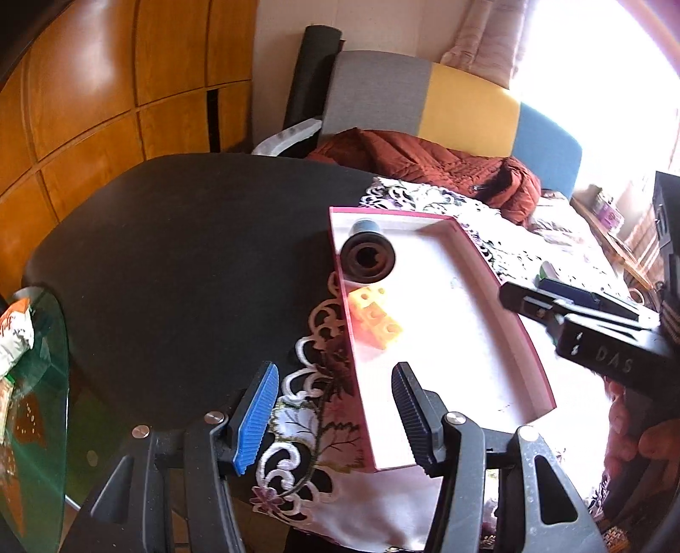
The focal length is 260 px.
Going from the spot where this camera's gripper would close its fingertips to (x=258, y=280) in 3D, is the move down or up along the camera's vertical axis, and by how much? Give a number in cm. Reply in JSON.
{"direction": "up", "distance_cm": 5.2}

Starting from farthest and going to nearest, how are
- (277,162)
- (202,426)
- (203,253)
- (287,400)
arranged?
1. (277,162)
2. (203,253)
3. (287,400)
4. (202,426)

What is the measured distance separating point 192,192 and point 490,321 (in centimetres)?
49.8

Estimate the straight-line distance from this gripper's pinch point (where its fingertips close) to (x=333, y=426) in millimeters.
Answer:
76

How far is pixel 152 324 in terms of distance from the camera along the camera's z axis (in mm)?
217

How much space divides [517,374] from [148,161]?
2.946 feet

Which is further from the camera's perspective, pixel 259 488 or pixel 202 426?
pixel 259 488

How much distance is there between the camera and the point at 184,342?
0.21 metres

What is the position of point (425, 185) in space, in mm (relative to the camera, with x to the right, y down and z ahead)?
(170, -208, 435)

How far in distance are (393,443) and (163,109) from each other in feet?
3.53

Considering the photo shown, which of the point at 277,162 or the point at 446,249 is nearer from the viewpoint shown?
the point at 446,249

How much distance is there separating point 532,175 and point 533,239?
0.42m

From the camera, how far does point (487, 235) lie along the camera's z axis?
1.277 ft

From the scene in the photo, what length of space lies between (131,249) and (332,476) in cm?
36.9

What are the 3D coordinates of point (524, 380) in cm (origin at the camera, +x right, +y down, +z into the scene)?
(19.7, 8.6, 20.8)

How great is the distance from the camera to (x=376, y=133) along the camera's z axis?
0.74 meters

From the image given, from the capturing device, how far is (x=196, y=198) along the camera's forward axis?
37.6cm

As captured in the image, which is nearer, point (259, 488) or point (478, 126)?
point (259, 488)

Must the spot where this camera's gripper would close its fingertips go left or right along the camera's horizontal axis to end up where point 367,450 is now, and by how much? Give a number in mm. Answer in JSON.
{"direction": "right", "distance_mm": 22}

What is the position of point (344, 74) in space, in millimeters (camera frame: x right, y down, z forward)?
(39, -852, 732)

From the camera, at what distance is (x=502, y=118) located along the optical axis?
65.4 cm

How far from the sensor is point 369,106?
78.5 centimetres

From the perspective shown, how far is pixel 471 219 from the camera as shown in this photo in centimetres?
42.1

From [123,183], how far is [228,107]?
0.75 meters

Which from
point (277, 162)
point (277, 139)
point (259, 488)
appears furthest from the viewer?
point (277, 139)

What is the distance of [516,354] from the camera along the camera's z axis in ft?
0.74

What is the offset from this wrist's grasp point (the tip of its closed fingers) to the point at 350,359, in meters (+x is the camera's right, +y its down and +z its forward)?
(0.013, 0.012, 0.062)
